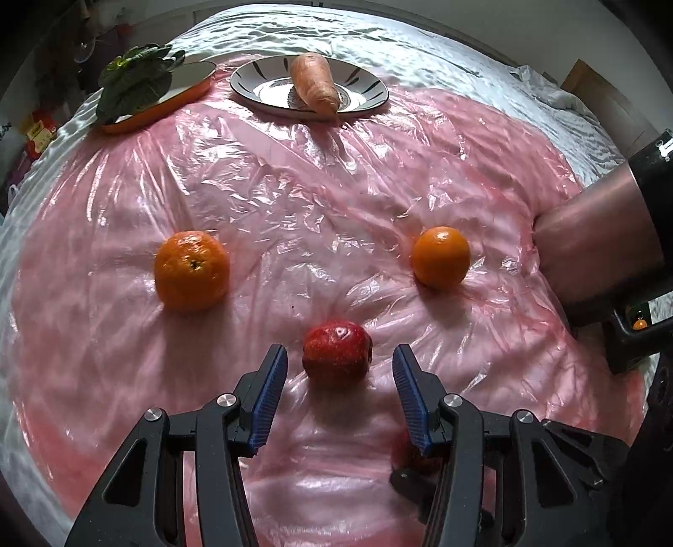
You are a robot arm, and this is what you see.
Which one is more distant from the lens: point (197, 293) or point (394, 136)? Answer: Point (394, 136).
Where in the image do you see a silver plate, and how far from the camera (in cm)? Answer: (369, 94), 26.2 cm
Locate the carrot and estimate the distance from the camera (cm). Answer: (315, 83), 18.7 cm
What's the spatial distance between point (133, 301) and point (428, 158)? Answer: Around 25.3 cm.
